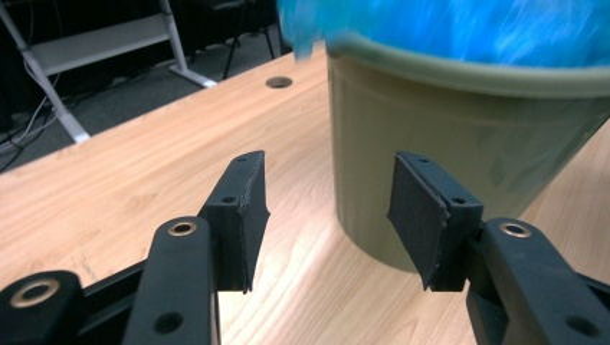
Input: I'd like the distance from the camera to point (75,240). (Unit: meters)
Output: That's 0.311 m.
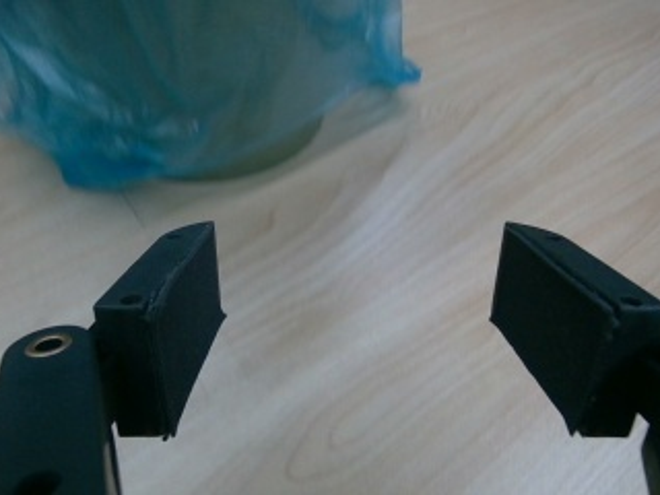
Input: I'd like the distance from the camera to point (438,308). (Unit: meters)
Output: That's 0.237 m.
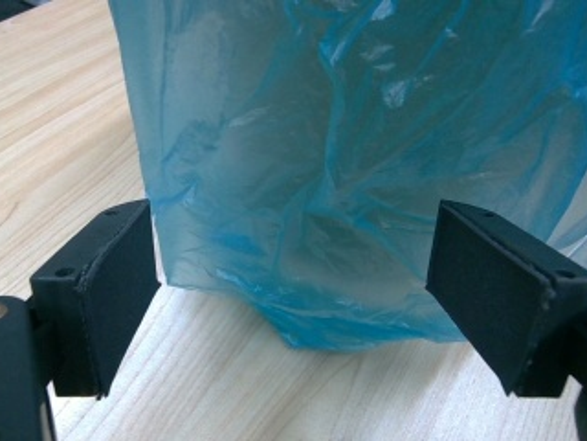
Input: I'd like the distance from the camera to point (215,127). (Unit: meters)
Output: That's 0.133 m.
